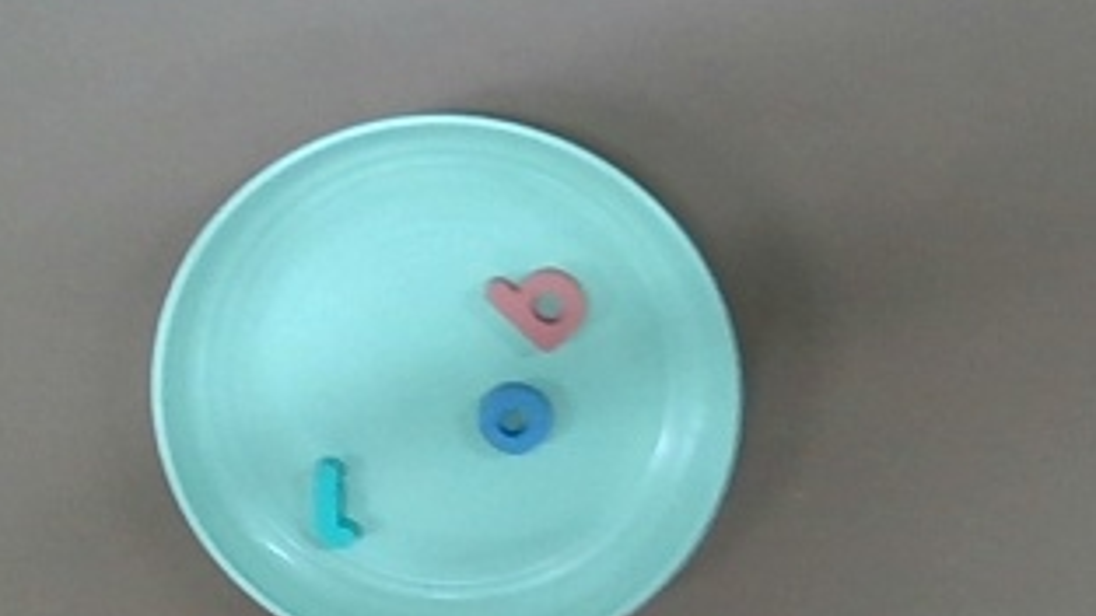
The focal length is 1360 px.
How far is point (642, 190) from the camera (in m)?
0.44
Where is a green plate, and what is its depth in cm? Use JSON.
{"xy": [330, 327], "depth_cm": 47.3}
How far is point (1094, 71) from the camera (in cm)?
45.6
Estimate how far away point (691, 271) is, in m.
0.45
